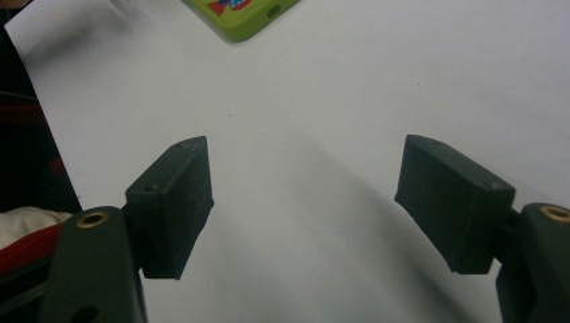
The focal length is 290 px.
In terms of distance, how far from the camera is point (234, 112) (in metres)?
0.187

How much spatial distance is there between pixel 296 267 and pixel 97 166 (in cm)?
16.8

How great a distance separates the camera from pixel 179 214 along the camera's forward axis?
0.076 meters

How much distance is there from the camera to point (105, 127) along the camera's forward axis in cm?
22.9

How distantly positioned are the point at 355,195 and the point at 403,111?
0.168 ft

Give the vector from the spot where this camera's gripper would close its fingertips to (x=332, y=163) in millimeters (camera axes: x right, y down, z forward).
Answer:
(15, -5, 35)

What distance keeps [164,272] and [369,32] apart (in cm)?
17.3

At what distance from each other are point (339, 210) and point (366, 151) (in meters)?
0.033

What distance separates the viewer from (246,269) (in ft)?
0.448

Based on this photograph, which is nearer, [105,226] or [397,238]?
[105,226]

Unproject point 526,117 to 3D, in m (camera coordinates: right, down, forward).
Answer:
(0.105, -0.019, 0.126)

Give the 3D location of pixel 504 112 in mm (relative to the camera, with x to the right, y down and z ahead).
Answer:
(99, -22, 130)

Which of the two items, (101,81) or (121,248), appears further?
(101,81)

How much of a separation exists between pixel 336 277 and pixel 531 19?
16.2 cm

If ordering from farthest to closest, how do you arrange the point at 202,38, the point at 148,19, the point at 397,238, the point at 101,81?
the point at 148,19
the point at 101,81
the point at 202,38
the point at 397,238

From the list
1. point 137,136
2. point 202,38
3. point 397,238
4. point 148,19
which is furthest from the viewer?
point 148,19

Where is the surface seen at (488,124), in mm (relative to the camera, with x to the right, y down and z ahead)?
(91, -16, 130)

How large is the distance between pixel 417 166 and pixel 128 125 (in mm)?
206

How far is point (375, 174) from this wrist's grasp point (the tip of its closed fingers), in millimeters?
42

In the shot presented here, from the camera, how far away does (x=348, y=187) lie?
13.9 centimetres

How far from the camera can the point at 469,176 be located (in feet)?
0.235

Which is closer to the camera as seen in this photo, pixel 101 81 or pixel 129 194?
pixel 129 194

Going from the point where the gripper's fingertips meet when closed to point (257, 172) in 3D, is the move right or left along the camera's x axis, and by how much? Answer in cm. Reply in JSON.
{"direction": "left", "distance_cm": 2.4}

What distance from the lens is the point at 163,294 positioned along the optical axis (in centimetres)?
14.6

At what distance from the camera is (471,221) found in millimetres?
70

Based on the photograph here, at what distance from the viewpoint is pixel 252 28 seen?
0.709 feet

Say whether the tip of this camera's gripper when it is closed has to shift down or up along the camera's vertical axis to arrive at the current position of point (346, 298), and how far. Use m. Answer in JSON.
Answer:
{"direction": "down", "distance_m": 0.048}
